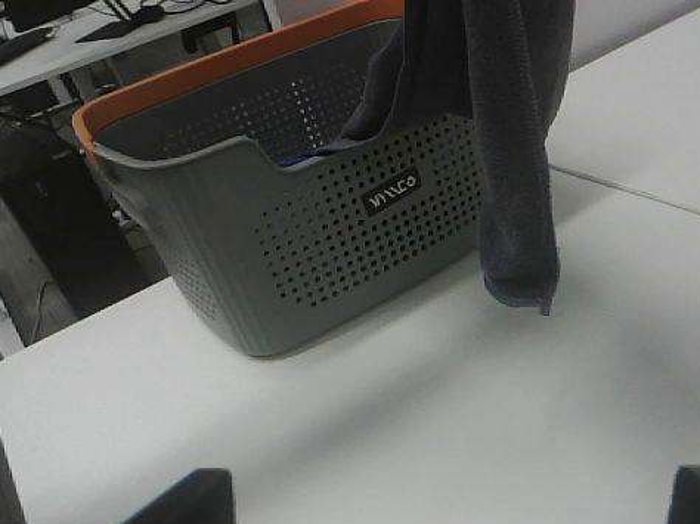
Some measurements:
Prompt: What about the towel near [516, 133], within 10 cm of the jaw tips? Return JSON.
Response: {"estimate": false}

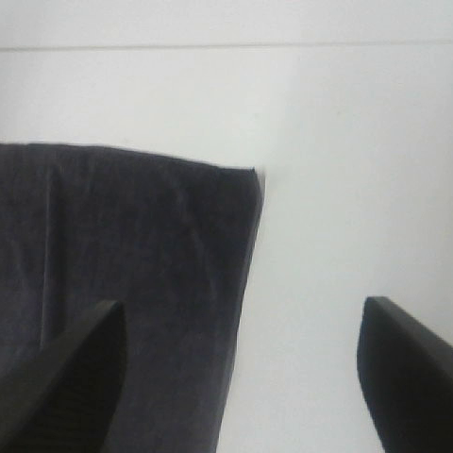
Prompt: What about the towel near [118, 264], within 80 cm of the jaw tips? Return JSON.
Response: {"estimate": true}

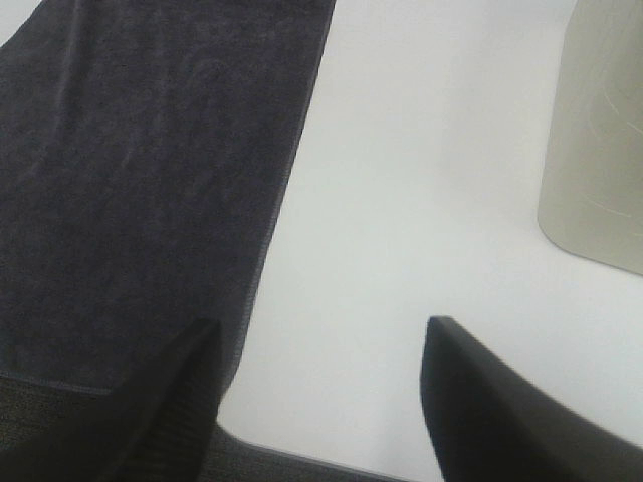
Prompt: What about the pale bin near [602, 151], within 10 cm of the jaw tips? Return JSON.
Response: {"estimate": false}

